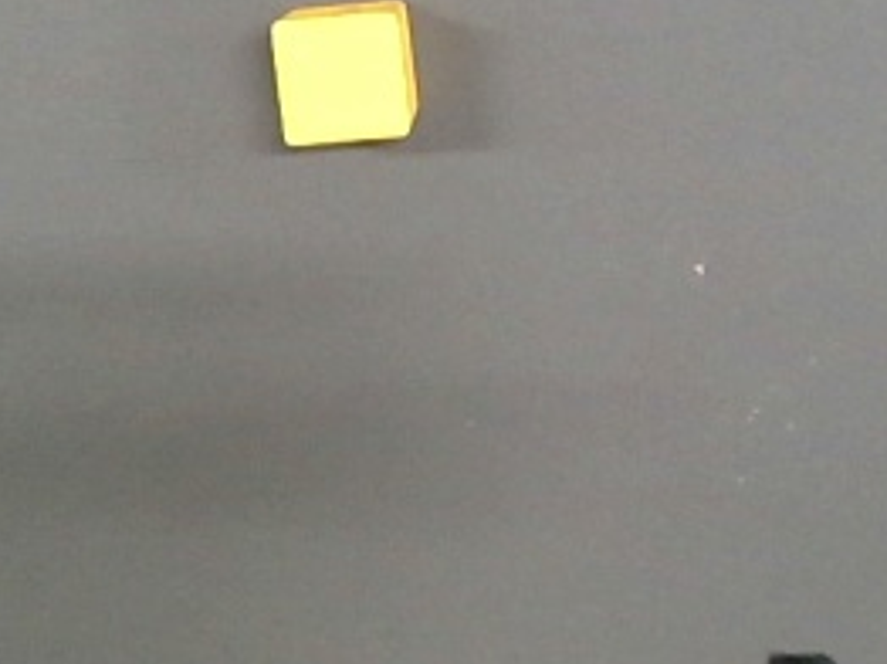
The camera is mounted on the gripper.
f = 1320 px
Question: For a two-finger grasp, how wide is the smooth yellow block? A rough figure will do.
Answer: 5 centimetres

